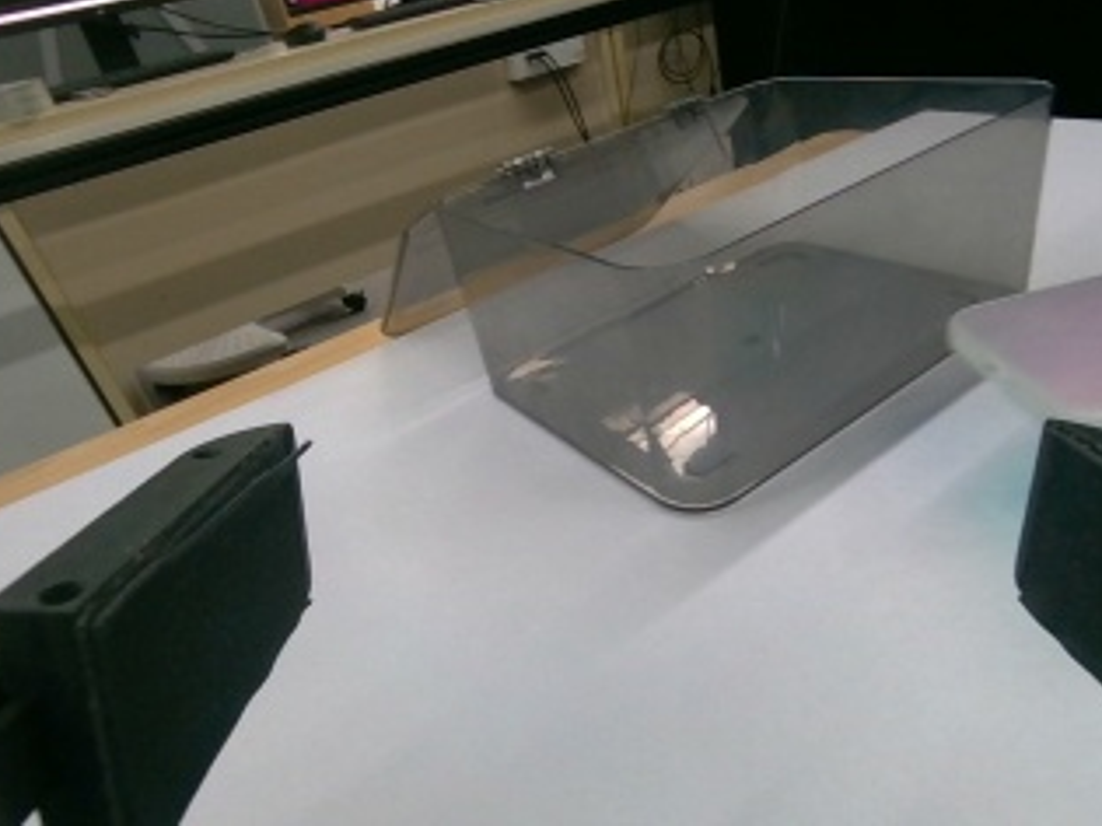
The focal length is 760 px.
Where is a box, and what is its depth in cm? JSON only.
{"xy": [718, 264], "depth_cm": 23.2}
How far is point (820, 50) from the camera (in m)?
1.458
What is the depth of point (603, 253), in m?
0.419
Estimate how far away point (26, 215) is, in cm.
115.8
